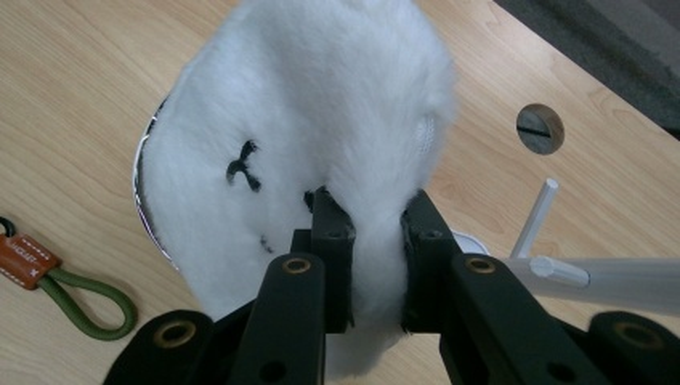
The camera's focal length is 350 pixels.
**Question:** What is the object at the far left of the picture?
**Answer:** A green cord loop with a brown leather tag

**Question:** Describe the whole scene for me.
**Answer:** A black two-jawed gripper holds a furry white plush item over a light wood-grain tabletop. A green cord loop with a brown tag lies on the left, and a white rod-like object with pegs is on the right. The table has a round hole in it, and a dark grey floor shows past its edge.

**Question:** Which sits closer to the camera, the brown leather tag at 23,262 or the spot at pixel 93,39, in this frame?
**Answer:** brown leather tag at 23,262

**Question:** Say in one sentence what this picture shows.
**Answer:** A black gripper is pinching a fluffy white plush item with dark stitched markings above a light wooden table.

**Question:** does the spot at pixel 39,143 sit closer to the lens than the spot at pixel 204,202 does
Yes or no?
**Answer:** No.

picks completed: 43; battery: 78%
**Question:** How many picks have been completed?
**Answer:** 43 picks have been completed.

